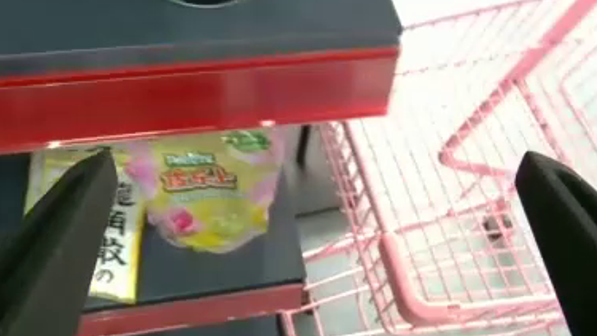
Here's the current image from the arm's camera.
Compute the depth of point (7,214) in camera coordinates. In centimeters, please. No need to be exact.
Around 63 centimeters.
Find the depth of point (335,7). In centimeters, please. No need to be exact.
The depth is 28 centimeters.
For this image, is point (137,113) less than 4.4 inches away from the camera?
no
